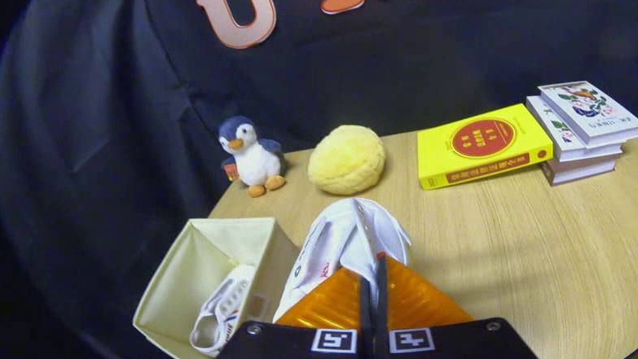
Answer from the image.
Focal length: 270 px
### Let me know the depth of point (274, 30). No need to be exact. Reply in plain English.
Point (274, 30) appears at a camera distance of 0.65 metres.

### how far away is point (562, 33) from the camera in this shot
No need to be exact. Reply in plain English.
The distance between the camera and point (562, 33) comes out to 0.35 metres.

### Find the distance between point (483, 256) and the camera. No need to be exact. Reply in plain English.
The distance from the camera to point (483, 256) is 0.33 metres.

### Is the table at (576, 253) less than 0.1 metres from the camera?
no

